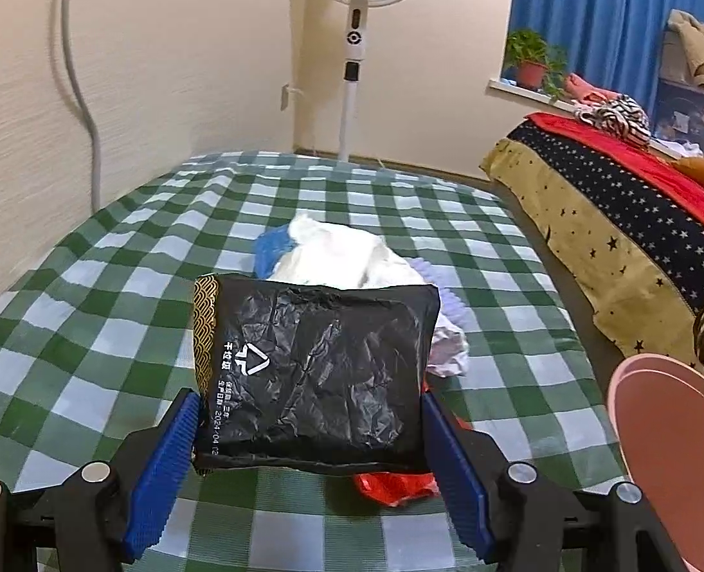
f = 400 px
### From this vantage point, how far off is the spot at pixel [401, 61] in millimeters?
1324

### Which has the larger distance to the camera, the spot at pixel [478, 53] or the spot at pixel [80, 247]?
spot at pixel [478, 53]

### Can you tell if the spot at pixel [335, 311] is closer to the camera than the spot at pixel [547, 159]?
Yes

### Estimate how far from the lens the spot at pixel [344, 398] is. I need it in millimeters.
110

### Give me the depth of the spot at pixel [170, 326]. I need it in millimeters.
245

